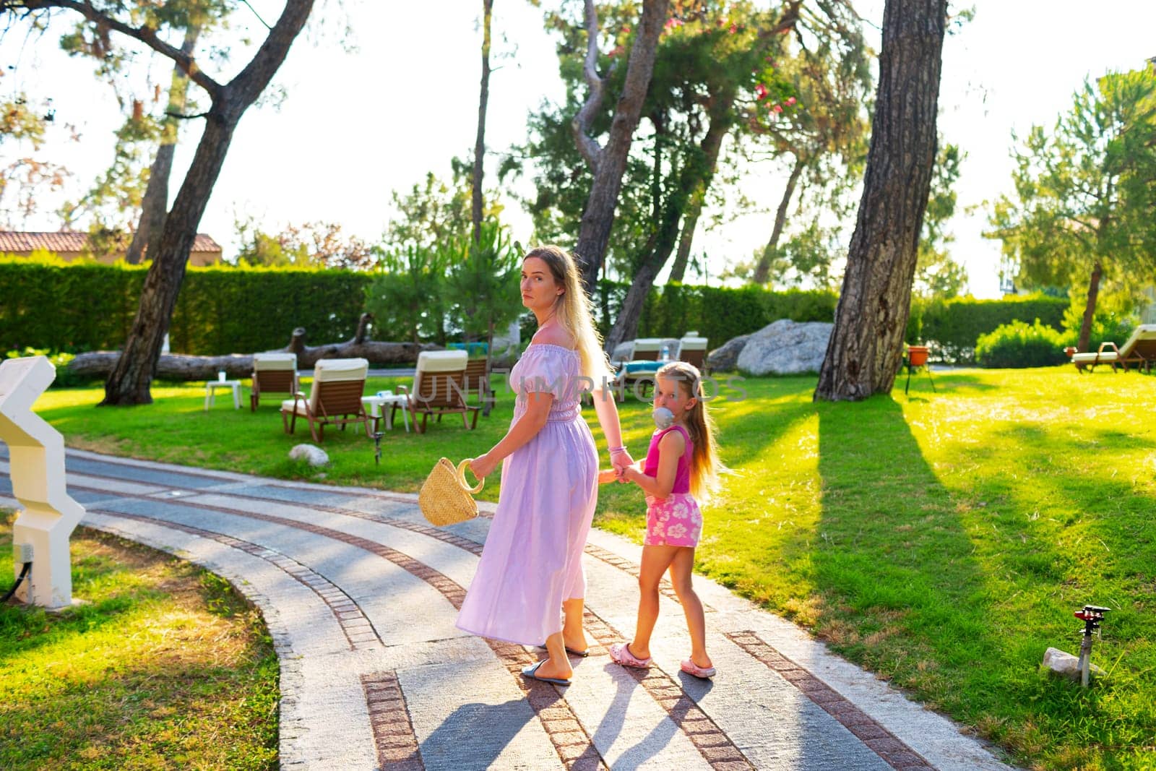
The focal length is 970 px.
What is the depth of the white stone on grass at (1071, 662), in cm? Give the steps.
Edges: (1044, 653), (1104, 675)
Actual span ≈ 24.9 cm
Span in the image = √((1104 − 1044)² + (675 − 653)²) = 64 px
Distance from the camera = focal length × actual span / span in the image = 970 × 24.9 / 64 = 377.4 cm
